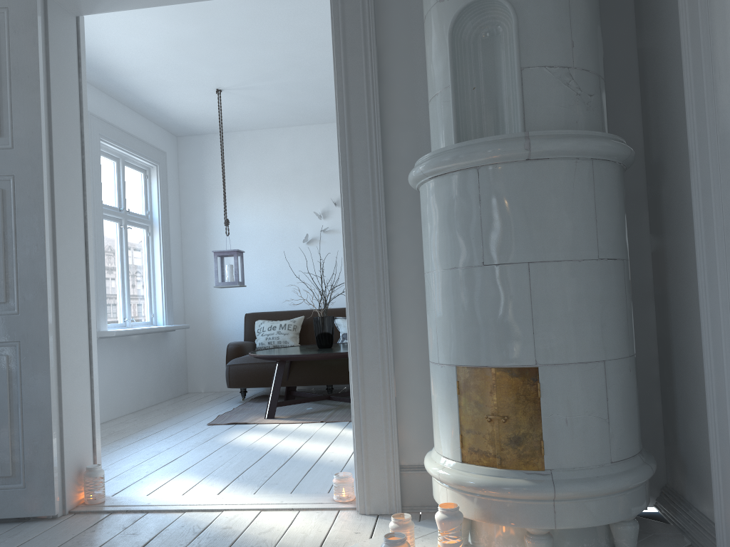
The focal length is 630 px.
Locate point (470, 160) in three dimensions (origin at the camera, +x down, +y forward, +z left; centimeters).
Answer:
(-39, 197, -33)

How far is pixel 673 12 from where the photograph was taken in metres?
2.12

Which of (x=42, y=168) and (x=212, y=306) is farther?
(x=212, y=306)

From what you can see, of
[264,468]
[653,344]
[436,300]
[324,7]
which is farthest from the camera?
[324,7]

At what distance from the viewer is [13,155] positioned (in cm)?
273

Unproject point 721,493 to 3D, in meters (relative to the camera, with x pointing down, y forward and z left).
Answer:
(0.59, 1.80, -1.02)

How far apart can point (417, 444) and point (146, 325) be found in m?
4.25

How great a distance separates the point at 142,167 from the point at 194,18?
2333mm

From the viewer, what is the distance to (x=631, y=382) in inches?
79.7

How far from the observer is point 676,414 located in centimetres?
230

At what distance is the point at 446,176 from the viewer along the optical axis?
2074 mm

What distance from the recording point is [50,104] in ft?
9.26

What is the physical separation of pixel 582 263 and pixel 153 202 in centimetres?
524

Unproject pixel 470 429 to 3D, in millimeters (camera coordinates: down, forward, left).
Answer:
(461, 2023, -339)

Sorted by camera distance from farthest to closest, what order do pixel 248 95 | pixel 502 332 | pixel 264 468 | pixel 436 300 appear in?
pixel 248 95 → pixel 264 468 → pixel 436 300 → pixel 502 332

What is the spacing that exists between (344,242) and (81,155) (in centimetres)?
144

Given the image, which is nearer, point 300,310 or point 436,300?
point 436,300

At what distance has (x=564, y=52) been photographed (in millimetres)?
2013

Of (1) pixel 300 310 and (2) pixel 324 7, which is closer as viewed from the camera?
(2) pixel 324 7

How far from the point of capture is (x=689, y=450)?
7.24 feet

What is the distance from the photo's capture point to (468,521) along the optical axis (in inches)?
83.9

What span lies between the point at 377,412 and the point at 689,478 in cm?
115

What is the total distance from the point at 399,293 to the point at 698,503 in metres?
1.30
